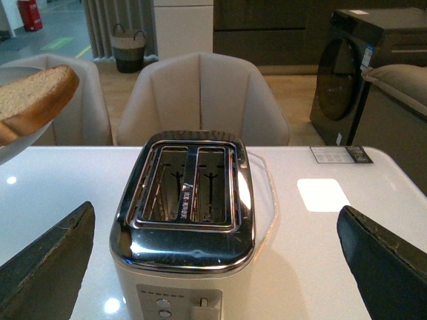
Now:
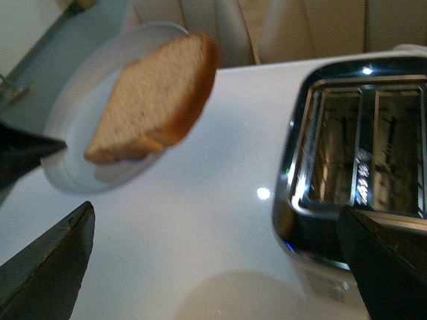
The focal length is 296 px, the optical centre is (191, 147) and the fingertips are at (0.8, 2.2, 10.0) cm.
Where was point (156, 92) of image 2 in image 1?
[17, 99]
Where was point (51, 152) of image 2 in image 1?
out of view
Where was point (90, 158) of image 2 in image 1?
out of view
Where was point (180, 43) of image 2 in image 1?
[47, 71]
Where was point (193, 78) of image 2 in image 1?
[56, 85]
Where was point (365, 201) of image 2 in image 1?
[185, 216]
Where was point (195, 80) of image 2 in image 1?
[58, 86]
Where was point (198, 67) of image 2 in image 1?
[61, 79]
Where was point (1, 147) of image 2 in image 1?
out of view
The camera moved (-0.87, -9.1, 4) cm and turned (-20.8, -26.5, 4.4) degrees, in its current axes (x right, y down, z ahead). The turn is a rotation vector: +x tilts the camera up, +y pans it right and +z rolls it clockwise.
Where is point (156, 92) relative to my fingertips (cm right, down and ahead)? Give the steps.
Match in image 1: (17, 99)
Lens distortion: small
Corrected for the turn = (17, 99) rotated by (20.8, 26.5, -4.4) degrees = (155, 1)
Disparity in y = 1 - 92 = -91 px
Pixels from centre = 1 - 147 = -146 px
Depth = (focal length * move down - pixels from centre * move ahead) / disparity = (296 * (-9.1) - (-146) * 4) / (-91) = (-2693.6 - (-584)) / (-91) = -2109.6 / (-91) = 23.2 cm
Right of the camera = (x - centre x) * depth / focal length = (156 - 191) * 23.2 / 296 = -2.7 cm
Down from the camera = (y - centre y) * depth / focal length = (92 - 147) * 23.2 / 296 = -4.3 cm
From the fingertips = (right, down, depth) - fingertips = (-2.7, -4.3, 23.2) - (0.8, 2.2, 10.0) = (-3.5, -6.5, 13.2) cm
Between the fingers? no
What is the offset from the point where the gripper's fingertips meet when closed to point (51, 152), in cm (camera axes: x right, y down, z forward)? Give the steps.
Match in image 1: out of view, so can't triangulate
Depth ≈ 31.2 cm
Right of the camera = (x - centre x) * depth / focal length = (51 - 191) * 31.2 / 296 = -14.8 cm
Down from the camera = (y - centre y) * depth / focal length = (152 - 147) * 31.2 / 296 = 0.5 cm
From the fingertips = (right, down, depth) - fingertips = (-14.8, 0.5, 31.2) - (0.8, 2.2, 10.0) = (-15.6, -1.7, 21.2) cm
Between the fingers? no
